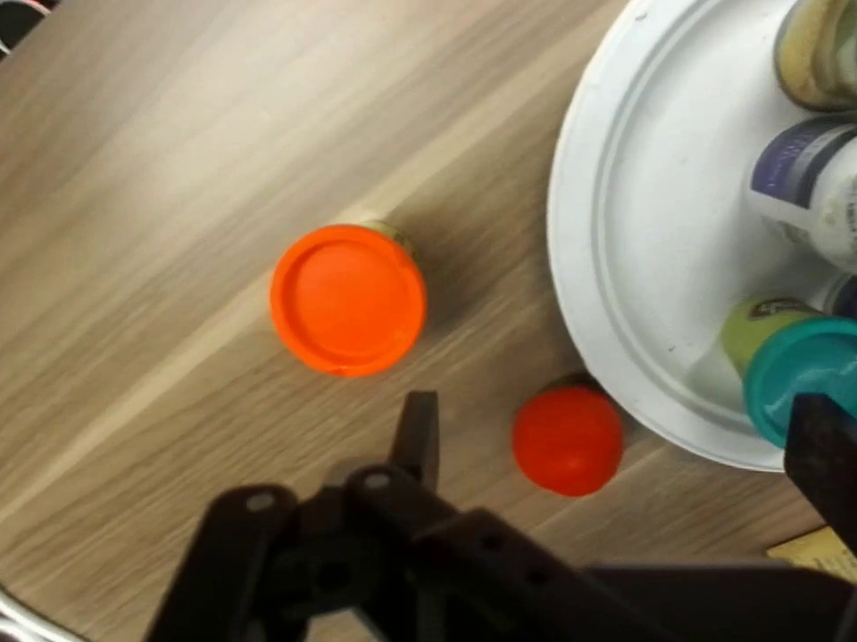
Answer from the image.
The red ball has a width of 45 mm.
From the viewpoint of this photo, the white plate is 257 mm away.
